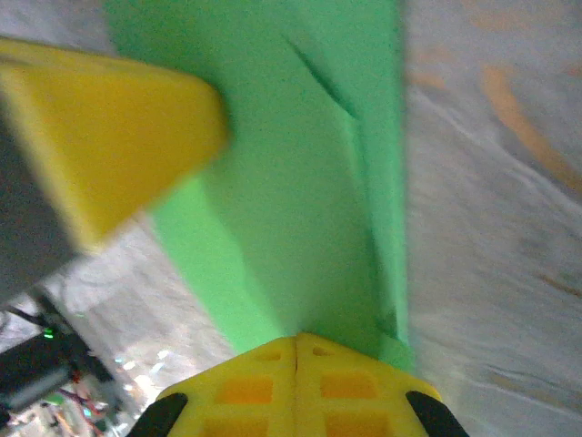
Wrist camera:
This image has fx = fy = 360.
Question: Check if the point at <194, 199> is closer to camera than the point at <497, 337>.
Answer: no

Question: Give an estimate of the distance between the point at <497, 337> and the point at <397, 43>. Report lengths in metres. No need to be exact.
Answer: around 0.05 m

Question: How far does the point at <156, 129> lie from the point of view of this shot in metres? No need to be exact.
Answer: around 0.07 m

Question: How far away from the viewer does the point at <265, 201> sit in metres? No need to be exact.
Answer: around 0.09 m

Question: Checking: how far is the point at <91, 170> from my camera right now in metres? No need to be exact.
Answer: around 0.06 m

